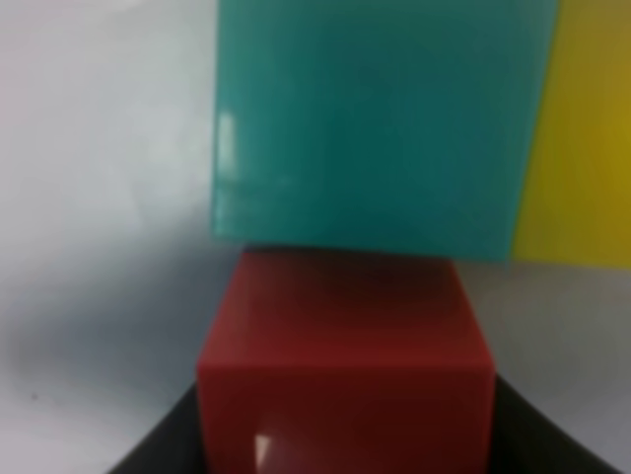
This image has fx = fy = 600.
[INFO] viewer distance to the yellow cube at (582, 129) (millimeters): 94
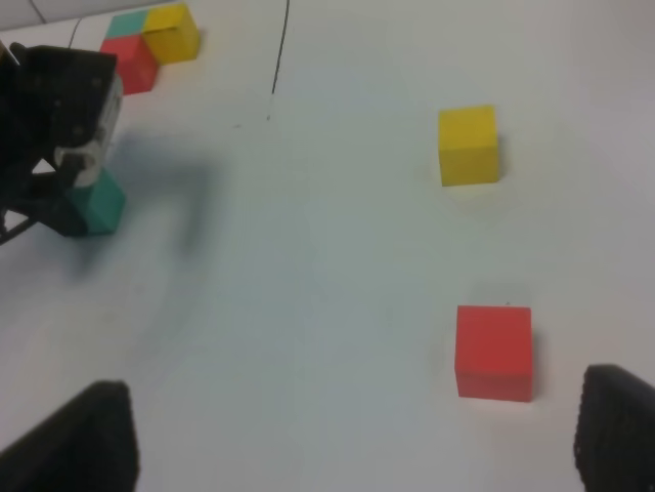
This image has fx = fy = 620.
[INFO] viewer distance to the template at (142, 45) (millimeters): 547
